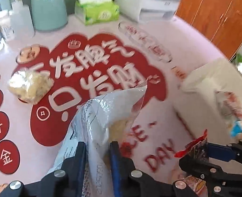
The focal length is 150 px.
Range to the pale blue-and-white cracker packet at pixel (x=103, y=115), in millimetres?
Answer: 130 mm
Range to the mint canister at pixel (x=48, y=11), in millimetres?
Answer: 322 mm
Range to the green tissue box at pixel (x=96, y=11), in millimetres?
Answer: 395 mm
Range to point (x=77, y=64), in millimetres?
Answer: 316 mm
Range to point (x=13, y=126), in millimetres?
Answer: 205 mm
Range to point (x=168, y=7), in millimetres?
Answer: 461 mm
